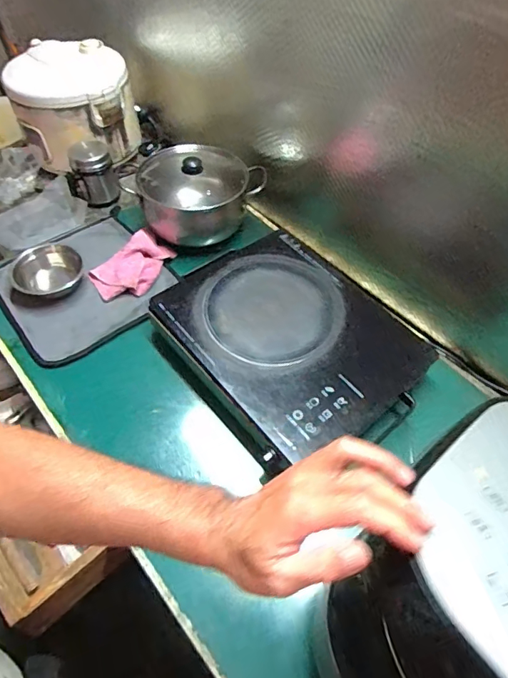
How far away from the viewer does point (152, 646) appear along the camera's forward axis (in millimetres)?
1292

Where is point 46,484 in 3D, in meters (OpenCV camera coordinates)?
(-0.151, 0.104, 0.358)

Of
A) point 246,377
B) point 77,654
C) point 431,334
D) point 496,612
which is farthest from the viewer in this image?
point 77,654

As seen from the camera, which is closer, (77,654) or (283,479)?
(283,479)

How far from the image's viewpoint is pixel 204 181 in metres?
0.995

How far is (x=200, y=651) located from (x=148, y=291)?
0.574 m

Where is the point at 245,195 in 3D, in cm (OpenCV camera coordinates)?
(-1.7, -29.0, 91.2)

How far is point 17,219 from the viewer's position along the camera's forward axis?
1073 millimetres

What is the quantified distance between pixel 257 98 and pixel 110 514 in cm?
90.1

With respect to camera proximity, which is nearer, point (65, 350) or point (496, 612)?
point (496, 612)

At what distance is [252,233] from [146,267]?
0.800ft

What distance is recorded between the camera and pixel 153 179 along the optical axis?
100.3 cm

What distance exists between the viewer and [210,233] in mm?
942

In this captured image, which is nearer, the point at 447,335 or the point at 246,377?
the point at 246,377

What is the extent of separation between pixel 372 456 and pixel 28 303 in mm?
767

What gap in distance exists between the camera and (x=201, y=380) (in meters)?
0.743

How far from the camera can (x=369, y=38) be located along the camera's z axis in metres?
0.709

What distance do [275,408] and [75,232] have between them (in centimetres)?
61.5

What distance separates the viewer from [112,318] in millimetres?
860

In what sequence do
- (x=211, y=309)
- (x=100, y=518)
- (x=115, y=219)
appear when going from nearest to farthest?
(x=100, y=518) → (x=211, y=309) → (x=115, y=219)

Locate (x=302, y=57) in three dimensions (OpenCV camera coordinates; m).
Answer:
(0.086, -0.506, 0.794)

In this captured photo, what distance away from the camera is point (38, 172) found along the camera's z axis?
1090 millimetres

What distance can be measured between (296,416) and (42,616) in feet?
1.507
